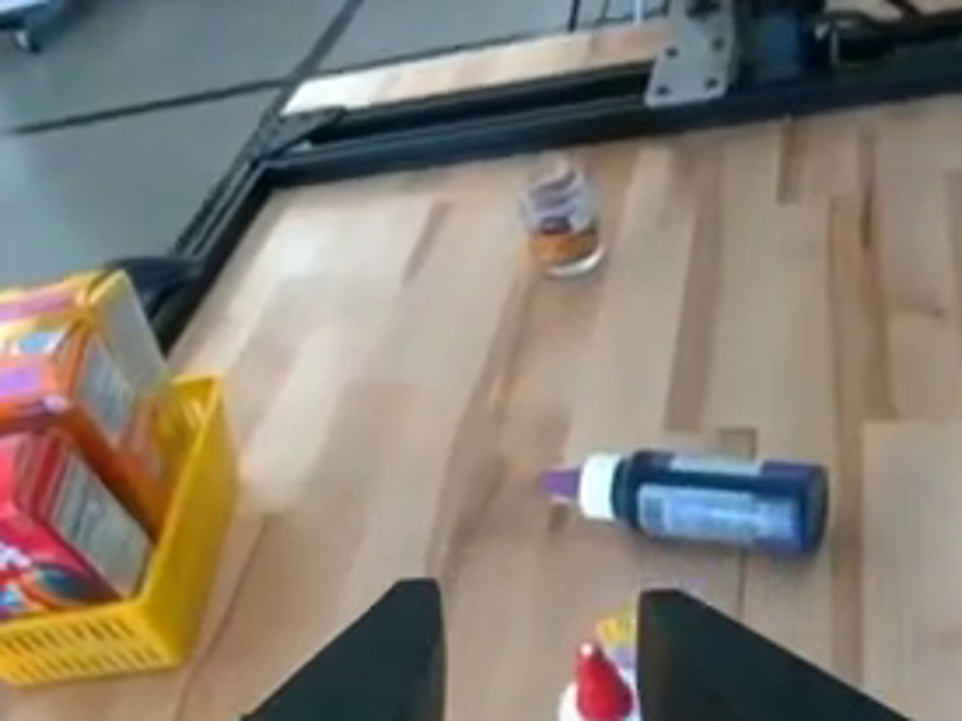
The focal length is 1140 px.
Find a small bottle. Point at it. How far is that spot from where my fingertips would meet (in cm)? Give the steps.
Where the fingertips would meet: at (542, 632), depth ≈ 11.0 cm
Small bottle: at (718, 498), depth ≈ 44.1 cm
Ahead = object depth − fingertip depth = 44.1 − 11.0 = 33.1 cm
Right of the fingertips ≈ 10.0 cm
Down from the fingertips ≈ 0.6 cm
Total distance = √(ahead² + right² + down²) = √(33.1² + 10.0² + 0.6²) = 34.6 cm
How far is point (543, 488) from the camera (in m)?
0.492
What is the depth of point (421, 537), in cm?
51.7
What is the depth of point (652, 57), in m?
0.769
